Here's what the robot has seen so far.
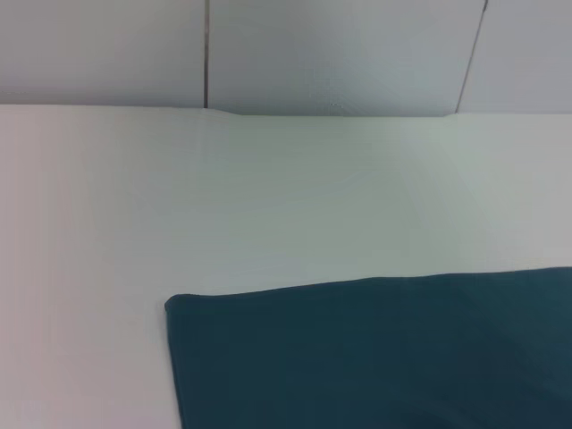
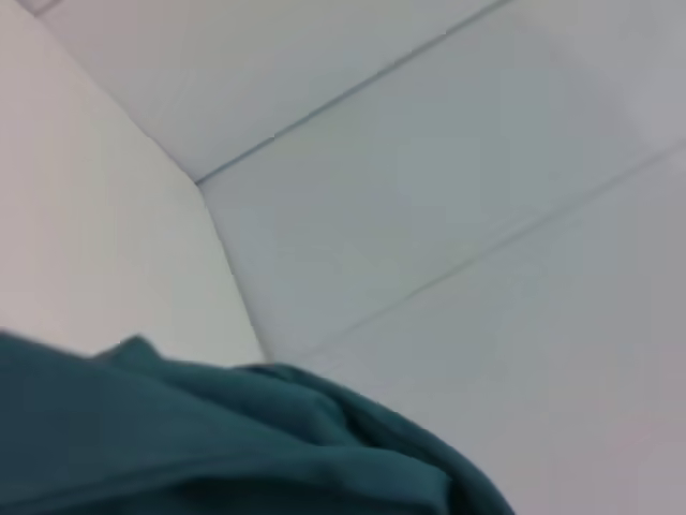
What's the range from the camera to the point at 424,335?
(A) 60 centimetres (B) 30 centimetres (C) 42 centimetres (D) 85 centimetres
D
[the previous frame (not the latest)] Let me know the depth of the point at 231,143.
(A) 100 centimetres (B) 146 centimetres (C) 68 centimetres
C
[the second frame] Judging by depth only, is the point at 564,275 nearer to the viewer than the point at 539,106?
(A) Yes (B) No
A
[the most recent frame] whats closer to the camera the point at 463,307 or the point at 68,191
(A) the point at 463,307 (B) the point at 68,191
B
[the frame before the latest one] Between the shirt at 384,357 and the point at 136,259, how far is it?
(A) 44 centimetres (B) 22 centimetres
B
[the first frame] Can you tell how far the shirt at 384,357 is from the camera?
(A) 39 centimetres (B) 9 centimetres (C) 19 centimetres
A
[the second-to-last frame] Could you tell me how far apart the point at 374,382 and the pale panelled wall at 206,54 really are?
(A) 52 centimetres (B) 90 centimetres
A
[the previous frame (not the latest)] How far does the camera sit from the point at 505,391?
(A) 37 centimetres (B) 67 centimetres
A
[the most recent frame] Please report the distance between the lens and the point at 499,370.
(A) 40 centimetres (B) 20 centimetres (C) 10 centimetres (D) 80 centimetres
D
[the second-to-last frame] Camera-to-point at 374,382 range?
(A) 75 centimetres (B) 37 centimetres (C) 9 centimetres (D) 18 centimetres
B
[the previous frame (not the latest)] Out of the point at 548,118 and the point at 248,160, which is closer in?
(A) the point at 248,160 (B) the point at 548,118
A
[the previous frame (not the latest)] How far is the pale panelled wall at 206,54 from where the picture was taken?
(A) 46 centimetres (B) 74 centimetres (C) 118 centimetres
B
